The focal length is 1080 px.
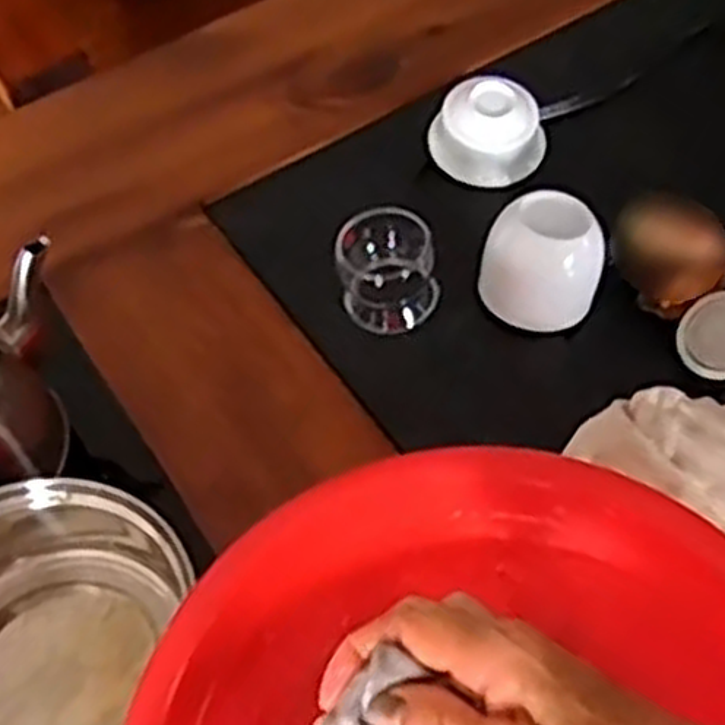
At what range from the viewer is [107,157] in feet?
2.78

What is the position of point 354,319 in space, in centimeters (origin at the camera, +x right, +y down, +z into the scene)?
(-0.5, -2.9, 71.4)

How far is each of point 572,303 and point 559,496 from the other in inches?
7.67

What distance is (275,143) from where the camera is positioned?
31.74 inches

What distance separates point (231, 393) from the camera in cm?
68.1

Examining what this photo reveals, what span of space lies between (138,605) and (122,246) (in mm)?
296

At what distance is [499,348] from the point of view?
0.69 metres

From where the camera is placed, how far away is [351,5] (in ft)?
2.85

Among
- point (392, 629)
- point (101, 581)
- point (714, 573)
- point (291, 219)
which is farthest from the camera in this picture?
point (291, 219)

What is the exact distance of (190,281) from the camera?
2.443ft

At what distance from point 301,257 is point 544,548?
0.29 metres

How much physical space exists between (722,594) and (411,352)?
0.878 ft

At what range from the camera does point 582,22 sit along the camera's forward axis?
0.89 meters

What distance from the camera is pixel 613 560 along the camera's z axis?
0.53 meters

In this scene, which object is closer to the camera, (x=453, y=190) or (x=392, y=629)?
(x=392, y=629)

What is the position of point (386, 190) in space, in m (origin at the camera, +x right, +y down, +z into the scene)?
(0.017, -0.122, 0.764)

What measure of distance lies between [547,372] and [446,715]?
355mm

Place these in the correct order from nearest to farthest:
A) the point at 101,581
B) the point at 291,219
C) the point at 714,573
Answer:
the point at 714,573 → the point at 101,581 → the point at 291,219

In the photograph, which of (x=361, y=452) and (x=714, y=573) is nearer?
(x=714, y=573)

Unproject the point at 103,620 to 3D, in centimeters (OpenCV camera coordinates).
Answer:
(-13.5, 13.4, 56.3)

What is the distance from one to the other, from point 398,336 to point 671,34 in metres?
0.39

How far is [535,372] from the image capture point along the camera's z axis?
0.68 m

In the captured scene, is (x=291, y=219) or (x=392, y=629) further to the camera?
(x=291, y=219)
